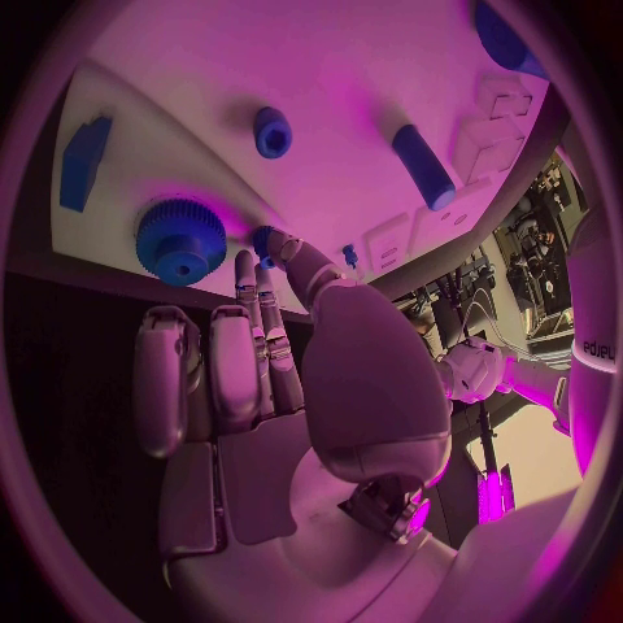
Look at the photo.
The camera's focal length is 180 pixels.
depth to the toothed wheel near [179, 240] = 82mm
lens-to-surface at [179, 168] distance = 60mm
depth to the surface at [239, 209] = 101mm
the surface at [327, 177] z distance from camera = 90mm
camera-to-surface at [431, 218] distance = 163mm
